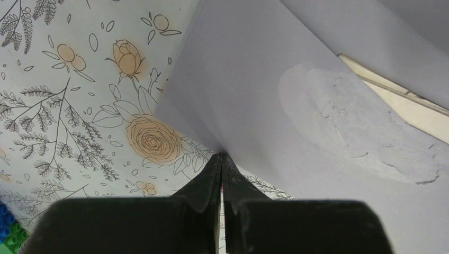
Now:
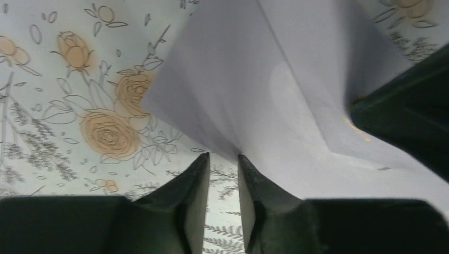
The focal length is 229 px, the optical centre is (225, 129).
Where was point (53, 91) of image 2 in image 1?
[104, 96]
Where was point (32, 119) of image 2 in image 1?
[83, 121]
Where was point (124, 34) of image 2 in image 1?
[176, 42]
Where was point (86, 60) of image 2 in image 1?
[137, 67]
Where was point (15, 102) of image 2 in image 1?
[69, 106]
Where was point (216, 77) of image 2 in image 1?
[267, 87]
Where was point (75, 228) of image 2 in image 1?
on the gripper
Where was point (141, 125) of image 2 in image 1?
[185, 132]
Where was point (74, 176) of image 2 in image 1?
[117, 177]
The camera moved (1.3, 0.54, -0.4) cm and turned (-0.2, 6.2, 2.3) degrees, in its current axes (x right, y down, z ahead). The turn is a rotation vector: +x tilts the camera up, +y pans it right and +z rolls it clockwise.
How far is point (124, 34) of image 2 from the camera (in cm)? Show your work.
Same point in image 1: (176, 42)
Lens distortion: small
With the camera's turn undone = (176, 42) rotated by (0.2, -6.2, -2.3) degrees = (146, 41)
Disparity in x = 146 - 124 = 22 px
Pixels from centre = 146 - 225 = -79 px
Depth = (focal length * move right - pixels from centre * move ahead) / disparity = (229 * 1.3 - (-79) * (-0.4)) / 22 = (297.7 - 31.6) / 22 = 266.1 / 22 = 12.1 cm
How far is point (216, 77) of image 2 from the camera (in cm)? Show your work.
Same point in image 1: (267, 87)
Lens distortion: small
With the camera's turn undone = (267, 87) rotated by (0.2, -6.2, -2.3) degrees = (240, 86)
Disparity in x = 240 - 216 = 24 px
Pixels from centre = 240 - 225 = 15 px
Depth = (focal length * move right - pixels from centre * move ahead) / disparity = (229 * 1.3 - 15 * (-0.4)) / 24 = (297.7 - (-6)) / 24 = 303.7 / 24 = 12.7 cm
